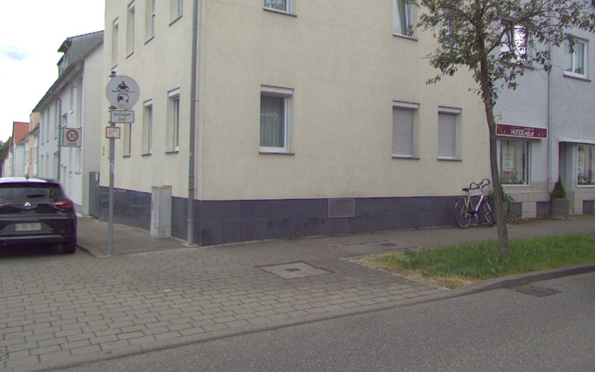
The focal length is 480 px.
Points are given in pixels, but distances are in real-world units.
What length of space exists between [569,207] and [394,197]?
27.7 feet

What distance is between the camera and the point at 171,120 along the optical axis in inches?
435

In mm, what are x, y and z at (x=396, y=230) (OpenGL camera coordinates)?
(2271, -986, -11386)

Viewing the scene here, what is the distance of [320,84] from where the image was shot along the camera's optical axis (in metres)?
10.8

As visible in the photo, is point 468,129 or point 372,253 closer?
point 372,253

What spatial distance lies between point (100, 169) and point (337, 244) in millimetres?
10504

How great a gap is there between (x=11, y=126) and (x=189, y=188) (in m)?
63.8

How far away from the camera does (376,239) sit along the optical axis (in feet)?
32.7

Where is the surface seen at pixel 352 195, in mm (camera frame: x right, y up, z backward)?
(1273, -220, -11444)

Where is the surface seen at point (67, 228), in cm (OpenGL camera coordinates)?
(-417, -73, -857)

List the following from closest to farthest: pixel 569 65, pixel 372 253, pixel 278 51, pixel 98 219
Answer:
pixel 372 253
pixel 278 51
pixel 98 219
pixel 569 65

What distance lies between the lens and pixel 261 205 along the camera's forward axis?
33.0 ft

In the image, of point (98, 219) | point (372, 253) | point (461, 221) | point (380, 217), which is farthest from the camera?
point (98, 219)

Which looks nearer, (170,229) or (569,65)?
(170,229)

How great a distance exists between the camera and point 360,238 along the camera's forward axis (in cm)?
1004

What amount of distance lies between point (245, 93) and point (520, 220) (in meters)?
9.03

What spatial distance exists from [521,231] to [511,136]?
14.6 ft

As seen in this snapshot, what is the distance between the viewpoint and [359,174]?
1149 cm

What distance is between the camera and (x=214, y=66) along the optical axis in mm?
9306

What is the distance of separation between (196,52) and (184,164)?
2.19 meters

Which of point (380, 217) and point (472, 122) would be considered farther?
point (472, 122)

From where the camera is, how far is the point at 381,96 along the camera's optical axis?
11798 mm

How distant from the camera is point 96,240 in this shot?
9.93 m
